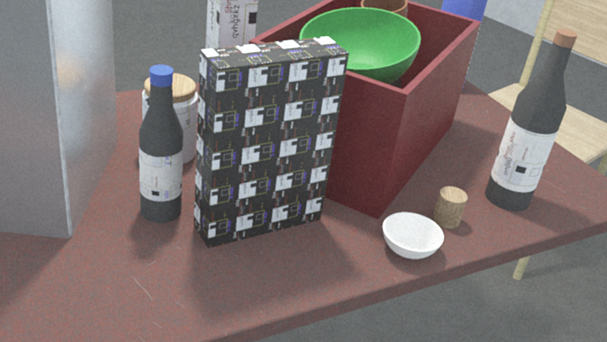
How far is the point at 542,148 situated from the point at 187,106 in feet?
1.84

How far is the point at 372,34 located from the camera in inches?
44.25

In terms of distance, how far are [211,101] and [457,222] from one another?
1.482ft

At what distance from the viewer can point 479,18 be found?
4.468 ft

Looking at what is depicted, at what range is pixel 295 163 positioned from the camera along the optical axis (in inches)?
36.17

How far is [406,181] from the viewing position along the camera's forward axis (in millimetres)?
1123

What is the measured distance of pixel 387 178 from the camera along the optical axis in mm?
988

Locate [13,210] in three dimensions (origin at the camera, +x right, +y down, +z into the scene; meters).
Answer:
(-0.389, 0.054, 0.883)

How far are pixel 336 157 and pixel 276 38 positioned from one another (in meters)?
0.22

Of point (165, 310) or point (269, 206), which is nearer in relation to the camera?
point (165, 310)

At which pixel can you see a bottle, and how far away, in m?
(531, 131), 1.014 m

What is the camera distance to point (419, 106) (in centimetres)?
100.5

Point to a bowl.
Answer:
(412,235)

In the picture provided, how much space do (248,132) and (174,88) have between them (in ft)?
0.77

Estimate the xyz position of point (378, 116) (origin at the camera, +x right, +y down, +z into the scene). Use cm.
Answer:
(10.8, -7.9, 94.8)

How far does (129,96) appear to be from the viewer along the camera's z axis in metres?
1.26

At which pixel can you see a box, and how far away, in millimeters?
(265, 135), 865 millimeters

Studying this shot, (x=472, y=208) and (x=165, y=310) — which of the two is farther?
(x=472, y=208)

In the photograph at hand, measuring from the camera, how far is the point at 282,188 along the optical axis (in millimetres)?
933

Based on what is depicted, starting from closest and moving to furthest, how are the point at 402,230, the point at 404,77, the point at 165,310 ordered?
1. the point at 165,310
2. the point at 402,230
3. the point at 404,77
